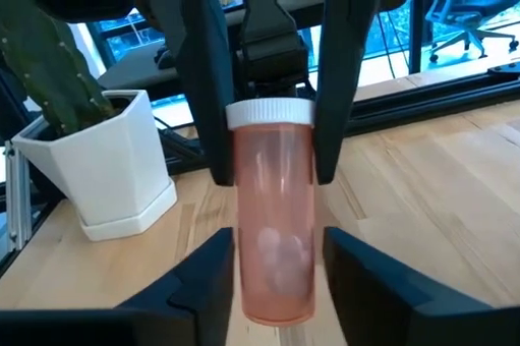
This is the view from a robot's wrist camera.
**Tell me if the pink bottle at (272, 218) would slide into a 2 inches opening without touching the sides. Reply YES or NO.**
YES

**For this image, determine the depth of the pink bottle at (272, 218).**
9.5 centimeters

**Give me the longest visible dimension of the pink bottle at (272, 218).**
6.5 centimeters

